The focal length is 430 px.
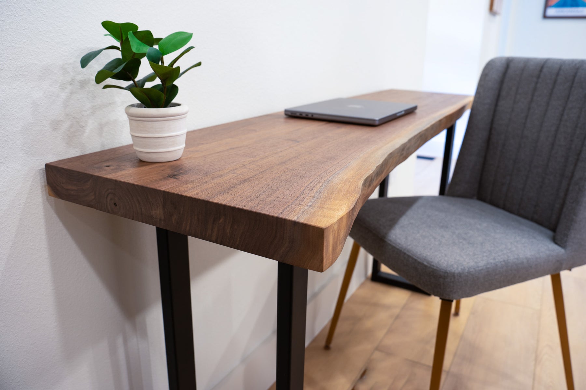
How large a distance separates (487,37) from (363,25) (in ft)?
9.69

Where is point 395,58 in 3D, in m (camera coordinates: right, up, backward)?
(0.45, 0.60, -1.88)

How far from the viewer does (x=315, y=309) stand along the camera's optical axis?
146cm

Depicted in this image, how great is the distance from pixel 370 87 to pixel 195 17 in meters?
0.99

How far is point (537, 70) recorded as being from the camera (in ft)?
3.83

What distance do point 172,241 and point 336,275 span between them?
1016 mm

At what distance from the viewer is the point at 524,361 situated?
52.8 inches

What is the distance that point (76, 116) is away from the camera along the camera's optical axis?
64cm

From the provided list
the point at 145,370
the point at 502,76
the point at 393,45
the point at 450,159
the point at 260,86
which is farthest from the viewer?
the point at 393,45

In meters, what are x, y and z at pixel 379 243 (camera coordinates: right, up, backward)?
(0.21, -0.12, -1.06)

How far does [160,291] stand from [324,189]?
17.2 inches

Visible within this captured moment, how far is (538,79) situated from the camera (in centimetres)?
116

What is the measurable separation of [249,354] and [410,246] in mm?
535

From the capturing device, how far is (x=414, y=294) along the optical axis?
5.72ft

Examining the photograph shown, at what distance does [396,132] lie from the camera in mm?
877

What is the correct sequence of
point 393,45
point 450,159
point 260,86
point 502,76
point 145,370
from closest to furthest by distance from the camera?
point 145,370
point 260,86
point 502,76
point 450,159
point 393,45

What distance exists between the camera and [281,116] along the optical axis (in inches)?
41.6

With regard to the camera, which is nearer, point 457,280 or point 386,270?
point 457,280

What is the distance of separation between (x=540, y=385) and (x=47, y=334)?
1277 mm

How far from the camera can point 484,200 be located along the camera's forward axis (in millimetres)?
1317

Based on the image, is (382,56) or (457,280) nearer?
(457,280)

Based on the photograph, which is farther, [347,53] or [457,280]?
[347,53]

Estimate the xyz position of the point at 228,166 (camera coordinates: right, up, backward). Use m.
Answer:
(-0.09, 0.04, -0.61)
